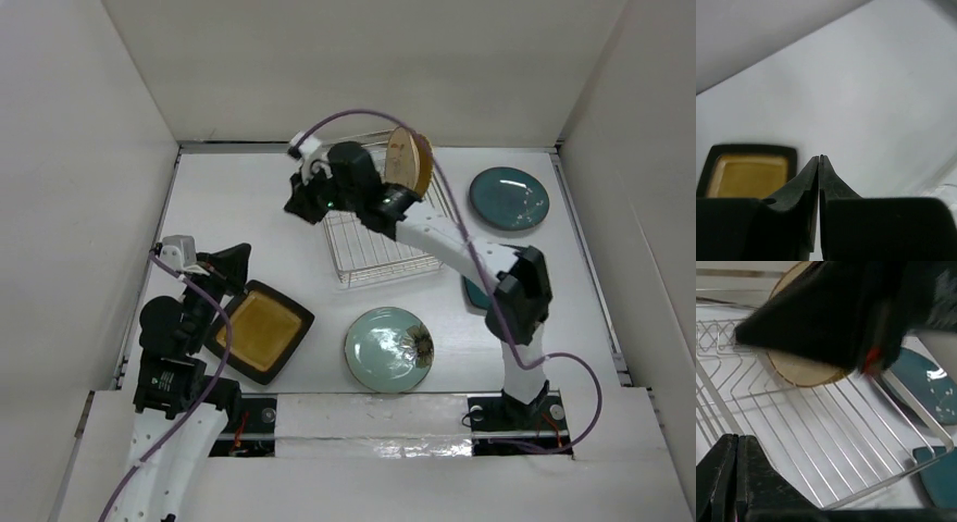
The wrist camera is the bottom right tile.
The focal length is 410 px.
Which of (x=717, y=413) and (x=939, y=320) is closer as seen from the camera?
(x=939, y=320)

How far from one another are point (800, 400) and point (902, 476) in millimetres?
194

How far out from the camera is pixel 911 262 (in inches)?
8.56

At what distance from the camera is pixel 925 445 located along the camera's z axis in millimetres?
755

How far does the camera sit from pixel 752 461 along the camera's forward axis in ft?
0.36

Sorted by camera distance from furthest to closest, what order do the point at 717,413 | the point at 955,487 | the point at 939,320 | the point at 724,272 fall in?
the point at 955,487
the point at 724,272
the point at 717,413
the point at 939,320

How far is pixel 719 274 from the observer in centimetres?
63.0

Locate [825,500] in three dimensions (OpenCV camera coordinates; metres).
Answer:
(-0.003, 0.146, 0.551)

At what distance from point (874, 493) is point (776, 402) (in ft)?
0.65

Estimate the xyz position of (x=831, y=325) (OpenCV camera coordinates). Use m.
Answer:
(0.002, -0.040, 0.255)

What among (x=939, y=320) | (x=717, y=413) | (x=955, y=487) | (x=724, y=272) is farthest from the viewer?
(x=955, y=487)

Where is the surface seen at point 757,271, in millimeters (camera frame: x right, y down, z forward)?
(-122, -211, 712)

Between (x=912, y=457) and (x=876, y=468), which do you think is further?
(x=912, y=457)

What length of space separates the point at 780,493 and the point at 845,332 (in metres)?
0.18

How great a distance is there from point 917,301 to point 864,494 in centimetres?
38.7

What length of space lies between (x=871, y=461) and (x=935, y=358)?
0.52 metres

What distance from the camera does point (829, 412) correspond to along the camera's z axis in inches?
27.16

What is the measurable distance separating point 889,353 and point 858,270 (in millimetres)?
50

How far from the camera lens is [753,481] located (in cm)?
9.5

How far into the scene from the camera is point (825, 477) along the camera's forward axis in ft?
1.90

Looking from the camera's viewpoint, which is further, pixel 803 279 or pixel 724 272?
pixel 724 272

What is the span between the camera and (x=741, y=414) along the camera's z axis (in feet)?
1.91

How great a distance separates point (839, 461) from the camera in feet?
2.02
